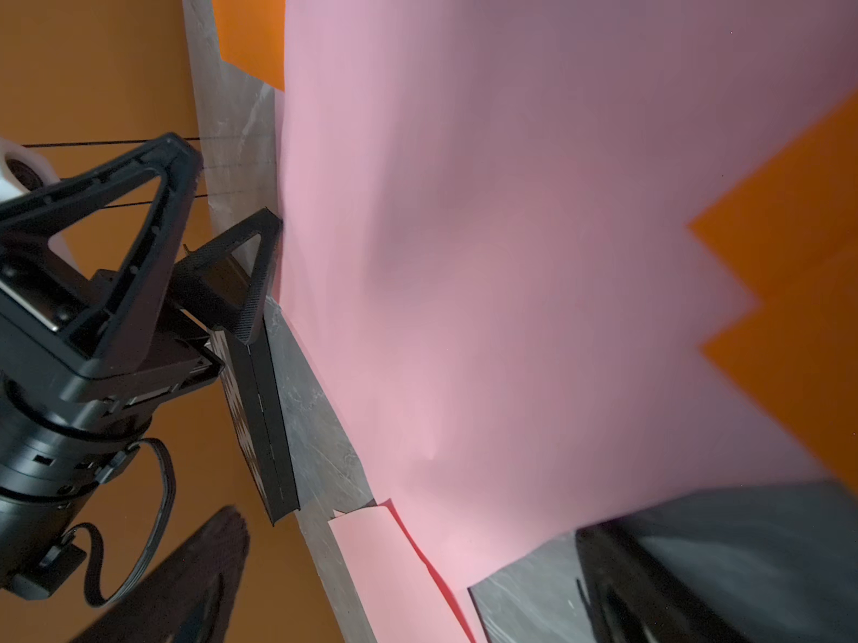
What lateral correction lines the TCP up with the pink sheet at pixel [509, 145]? 2.2 cm to the right
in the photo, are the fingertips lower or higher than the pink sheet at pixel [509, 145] Lower
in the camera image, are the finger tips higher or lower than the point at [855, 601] Higher
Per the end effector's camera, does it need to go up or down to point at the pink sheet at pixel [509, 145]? Up
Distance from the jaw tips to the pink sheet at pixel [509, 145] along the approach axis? 3.1 cm
